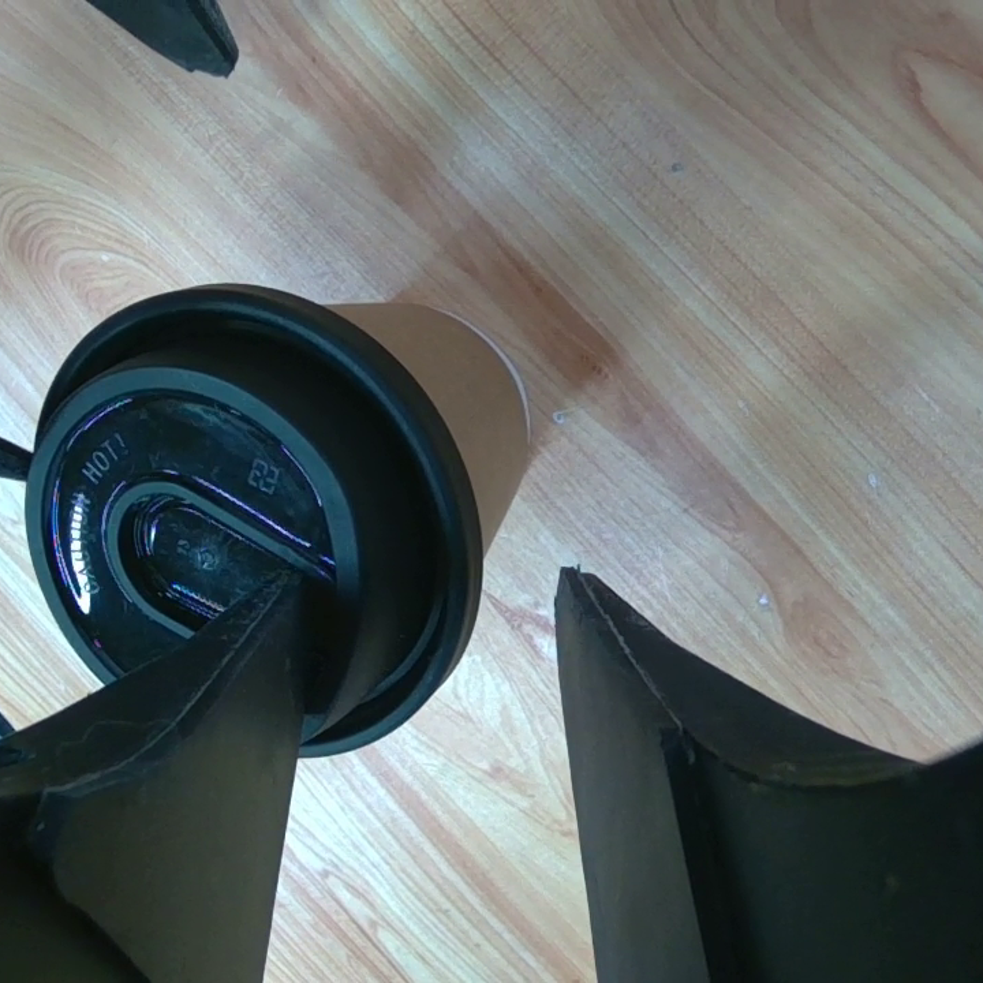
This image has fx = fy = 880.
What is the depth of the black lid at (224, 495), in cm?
14.3
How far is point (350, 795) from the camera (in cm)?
29.3
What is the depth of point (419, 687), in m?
0.147
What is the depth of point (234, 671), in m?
0.099
